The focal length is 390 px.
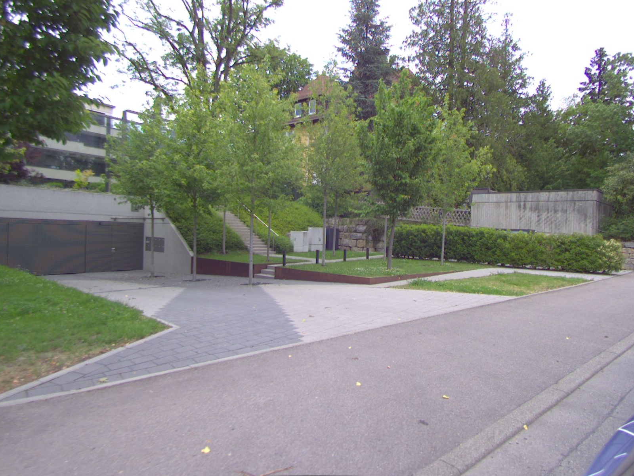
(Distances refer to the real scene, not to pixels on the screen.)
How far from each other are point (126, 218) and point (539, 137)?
37.9 m

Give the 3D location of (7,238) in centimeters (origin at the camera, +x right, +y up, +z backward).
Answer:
(-1278, -2, -1616)

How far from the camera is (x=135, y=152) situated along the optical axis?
48.8 ft

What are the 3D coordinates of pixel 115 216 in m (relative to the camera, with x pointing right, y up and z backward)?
(-9.95, 1.01, -19.31)

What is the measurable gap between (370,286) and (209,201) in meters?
6.97

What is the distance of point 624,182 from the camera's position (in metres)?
18.1

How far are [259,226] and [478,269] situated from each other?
1227 cm

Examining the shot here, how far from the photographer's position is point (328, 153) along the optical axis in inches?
575

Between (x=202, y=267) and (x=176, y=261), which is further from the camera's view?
(x=176, y=261)

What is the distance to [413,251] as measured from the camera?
64.8 feet

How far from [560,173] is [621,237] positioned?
24511 millimetres

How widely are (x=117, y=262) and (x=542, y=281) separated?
60.4ft

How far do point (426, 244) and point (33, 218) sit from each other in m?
17.8

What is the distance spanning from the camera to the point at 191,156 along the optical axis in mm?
12675

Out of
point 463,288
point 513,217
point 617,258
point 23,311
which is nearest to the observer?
point 23,311

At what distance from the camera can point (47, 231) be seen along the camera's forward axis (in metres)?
17.2

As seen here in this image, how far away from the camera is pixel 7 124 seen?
198 inches

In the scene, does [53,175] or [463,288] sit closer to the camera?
[463,288]

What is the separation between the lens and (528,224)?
20.1 meters

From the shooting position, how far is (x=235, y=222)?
22.2m

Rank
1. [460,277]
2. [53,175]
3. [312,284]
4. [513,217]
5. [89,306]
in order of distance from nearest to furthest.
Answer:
1. [89,306]
2. [312,284]
3. [460,277]
4. [513,217]
5. [53,175]

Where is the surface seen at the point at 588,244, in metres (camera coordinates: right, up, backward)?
(10.44, -0.23, -15.19)

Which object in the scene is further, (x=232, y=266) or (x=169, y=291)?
(x=232, y=266)
